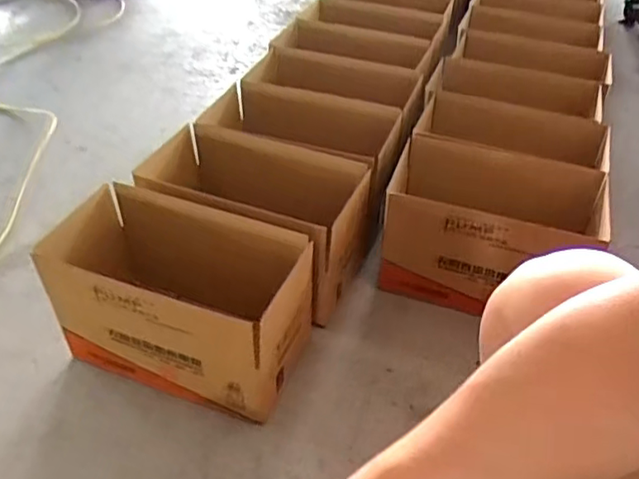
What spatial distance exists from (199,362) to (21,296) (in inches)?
15.82

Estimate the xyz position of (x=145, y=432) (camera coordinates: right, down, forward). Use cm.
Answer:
(-24.2, 27.0, 87.8)

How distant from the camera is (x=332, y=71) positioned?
1.338 meters

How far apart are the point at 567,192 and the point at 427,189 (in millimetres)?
239

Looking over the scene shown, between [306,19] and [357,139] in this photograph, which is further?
[306,19]

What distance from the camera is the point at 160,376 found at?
0.902m

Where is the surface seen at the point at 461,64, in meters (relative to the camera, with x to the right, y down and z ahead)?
(0.285, -0.353, 1.218)

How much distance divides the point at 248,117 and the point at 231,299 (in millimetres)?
383

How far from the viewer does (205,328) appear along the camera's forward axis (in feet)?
2.578

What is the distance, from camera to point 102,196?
0.940 meters

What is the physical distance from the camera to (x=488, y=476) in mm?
343

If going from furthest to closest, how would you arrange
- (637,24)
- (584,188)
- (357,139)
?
1. (637,24)
2. (357,139)
3. (584,188)

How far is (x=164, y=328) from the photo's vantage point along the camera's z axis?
2.671 ft

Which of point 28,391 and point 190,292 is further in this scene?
point 190,292

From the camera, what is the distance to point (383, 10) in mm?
1546

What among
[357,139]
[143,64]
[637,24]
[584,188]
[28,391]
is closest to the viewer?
[28,391]

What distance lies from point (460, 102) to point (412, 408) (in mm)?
579

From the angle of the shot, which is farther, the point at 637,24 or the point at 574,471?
the point at 637,24

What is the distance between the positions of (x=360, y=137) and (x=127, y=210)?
47.1cm

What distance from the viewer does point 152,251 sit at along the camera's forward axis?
0.993 m

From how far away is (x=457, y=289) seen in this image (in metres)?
1.023

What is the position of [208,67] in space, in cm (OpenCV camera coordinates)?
(-29.9, -46.7, 167.3)

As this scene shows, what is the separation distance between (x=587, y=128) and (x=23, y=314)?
41.42 inches
